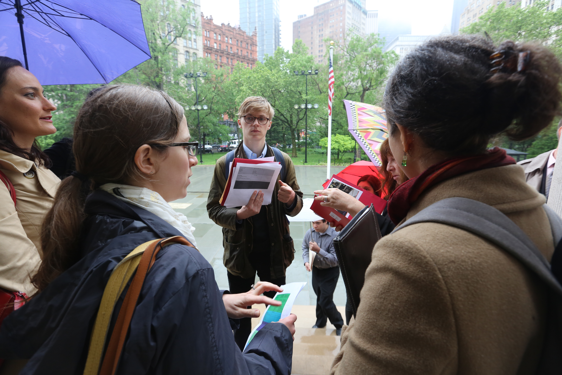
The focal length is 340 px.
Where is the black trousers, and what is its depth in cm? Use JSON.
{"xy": [245, 285], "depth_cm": 180.8}
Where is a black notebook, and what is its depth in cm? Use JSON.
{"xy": [356, 251], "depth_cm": 82.4}
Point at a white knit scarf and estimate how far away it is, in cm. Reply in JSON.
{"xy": [153, 207], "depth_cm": 77.6}
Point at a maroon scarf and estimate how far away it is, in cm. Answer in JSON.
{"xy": [440, 175], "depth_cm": 66.5}
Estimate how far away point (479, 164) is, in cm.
64.5
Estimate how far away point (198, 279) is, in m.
0.66
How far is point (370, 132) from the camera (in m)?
1.73
